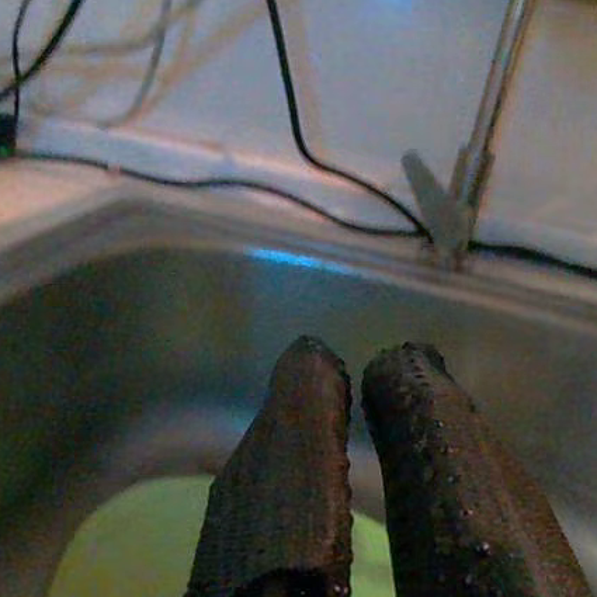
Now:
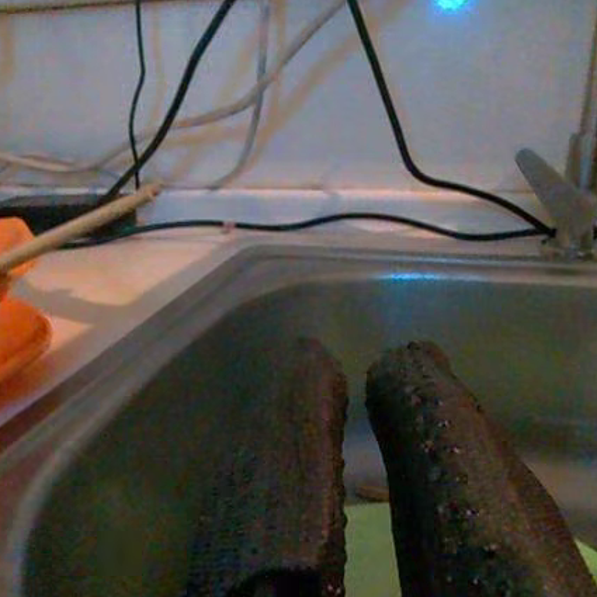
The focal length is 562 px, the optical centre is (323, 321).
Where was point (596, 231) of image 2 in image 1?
[469, 244]
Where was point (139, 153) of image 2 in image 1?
[22, 71]
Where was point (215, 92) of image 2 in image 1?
[119, 22]
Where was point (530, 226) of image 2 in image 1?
[411, 228]
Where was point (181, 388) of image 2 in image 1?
[9, 337]
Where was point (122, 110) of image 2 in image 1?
[11, 19]
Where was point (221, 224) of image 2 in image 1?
[106, 166]
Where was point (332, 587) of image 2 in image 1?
on the gripper
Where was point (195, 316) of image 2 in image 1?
[44, 263]
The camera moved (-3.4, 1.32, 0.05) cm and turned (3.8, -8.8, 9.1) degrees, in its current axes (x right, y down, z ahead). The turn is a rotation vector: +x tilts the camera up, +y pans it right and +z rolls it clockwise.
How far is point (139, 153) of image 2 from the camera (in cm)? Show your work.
Match in image 1: (22, 71)
Lens distortion: small
With the camera's turn undone = (22, 71) rotated by (-3.8, 8.8, -9.1) degrees = (102, 169)
Shift in x = 102 - 139 = -37 px
Pixels from centre = 102 - 323 = -221 px
Depth = (focal length × move right - pixels from centre × move ahead) / shift = (562 × (-3.4) - (-221) × 0.05) / (-37) = (-1910.8 - (-11.05)) / (-37) = -1899.75 / (-37) = 51.3 cm
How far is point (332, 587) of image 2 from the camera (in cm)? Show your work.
Match in image 1: it moves with the camera, so can't triangulate
Depth by eye ≈ 5.8 cm
